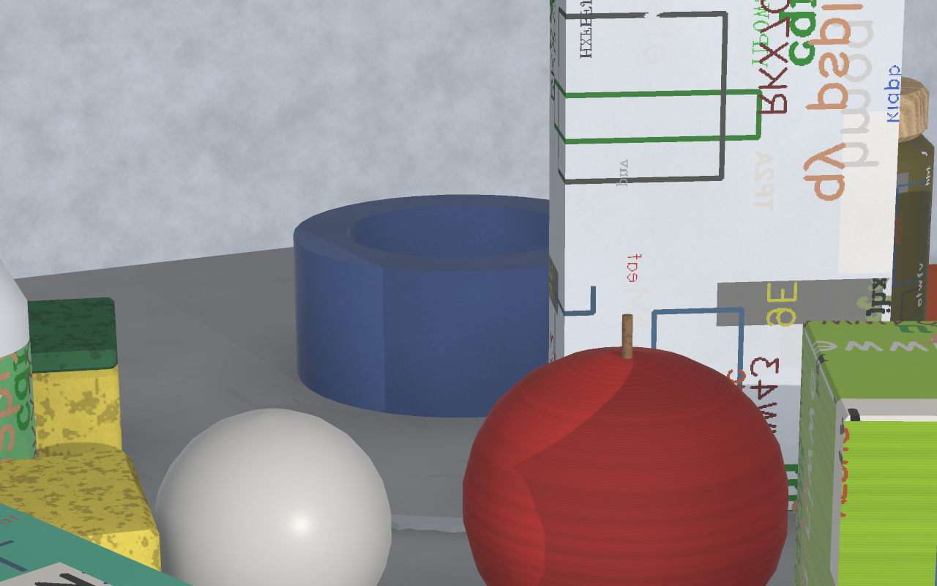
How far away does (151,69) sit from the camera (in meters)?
3.146

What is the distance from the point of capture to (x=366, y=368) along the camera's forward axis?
696mm

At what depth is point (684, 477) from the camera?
1.577 feet

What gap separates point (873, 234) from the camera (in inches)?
23.12

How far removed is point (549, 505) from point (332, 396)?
235mm

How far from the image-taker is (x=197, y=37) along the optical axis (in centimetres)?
314.9

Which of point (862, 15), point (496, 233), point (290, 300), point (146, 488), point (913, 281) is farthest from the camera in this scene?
point (290, 300)

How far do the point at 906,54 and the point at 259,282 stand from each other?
2682 mm

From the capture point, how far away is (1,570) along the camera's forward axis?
13.74 inches

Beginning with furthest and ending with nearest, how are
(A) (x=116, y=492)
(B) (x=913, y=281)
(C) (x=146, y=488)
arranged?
(B) (x=913, y=281) → (C) (x=146, y=488) → (A) (x=116, y=492)

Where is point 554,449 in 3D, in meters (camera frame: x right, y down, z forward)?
(0.019, 0.035, 0.486)

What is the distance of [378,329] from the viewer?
2.264 ft

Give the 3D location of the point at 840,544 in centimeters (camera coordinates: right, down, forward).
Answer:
(6.8, 4.6, 39.7)

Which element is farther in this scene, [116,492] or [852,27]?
[852,27]

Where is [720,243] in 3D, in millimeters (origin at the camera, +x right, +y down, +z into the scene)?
(68, -13, 584)

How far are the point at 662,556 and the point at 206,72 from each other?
2.745 metres

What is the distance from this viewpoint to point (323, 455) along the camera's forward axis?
0.503m

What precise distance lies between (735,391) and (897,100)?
0.116m

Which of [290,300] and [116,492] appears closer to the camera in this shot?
[116,492]

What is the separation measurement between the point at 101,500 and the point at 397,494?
130 mm

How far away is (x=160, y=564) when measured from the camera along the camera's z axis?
0.497 metres

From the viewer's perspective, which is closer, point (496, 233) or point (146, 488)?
point (146, 488)
